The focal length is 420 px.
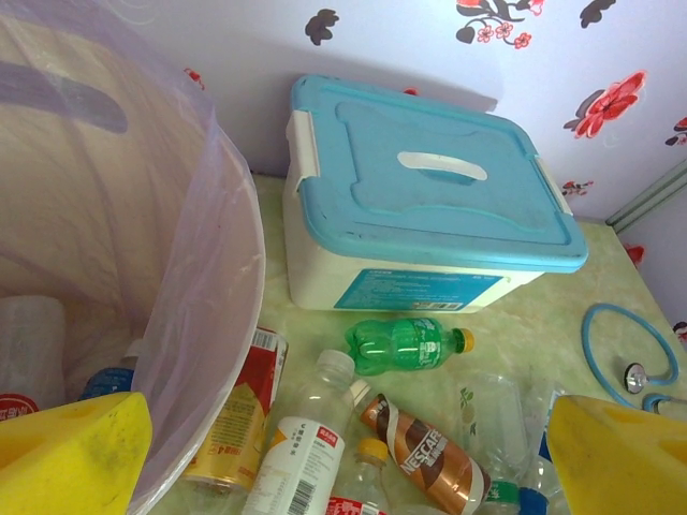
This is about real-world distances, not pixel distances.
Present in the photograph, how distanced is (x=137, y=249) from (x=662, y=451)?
1.070ft

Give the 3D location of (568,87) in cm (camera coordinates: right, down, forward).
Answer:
(31.9, -24.1, 59.3)

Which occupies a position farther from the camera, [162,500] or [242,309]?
[162,500]

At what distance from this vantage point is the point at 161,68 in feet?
0.70

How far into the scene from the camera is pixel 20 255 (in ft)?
1.06

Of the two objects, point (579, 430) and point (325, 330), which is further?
point (325, 330)

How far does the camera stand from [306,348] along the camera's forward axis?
48.6cm

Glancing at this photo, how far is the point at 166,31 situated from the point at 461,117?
0.36 meters

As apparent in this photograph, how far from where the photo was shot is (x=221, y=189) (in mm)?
195

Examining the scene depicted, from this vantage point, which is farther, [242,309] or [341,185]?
[341,185]

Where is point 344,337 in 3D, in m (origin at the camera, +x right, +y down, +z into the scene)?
(0.001, 0.097, 0.509)

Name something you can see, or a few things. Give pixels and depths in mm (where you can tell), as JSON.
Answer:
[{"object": "clear bottle", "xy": [27, 343]}, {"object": "bin", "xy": [205, 269], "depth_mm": 182}]

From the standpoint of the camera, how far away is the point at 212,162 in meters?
0.20

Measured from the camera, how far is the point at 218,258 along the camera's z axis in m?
0.18

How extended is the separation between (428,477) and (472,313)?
0.26 metres

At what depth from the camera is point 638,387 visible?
0.62 m

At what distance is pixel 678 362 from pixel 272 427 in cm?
69.0

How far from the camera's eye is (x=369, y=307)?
520 millimetres
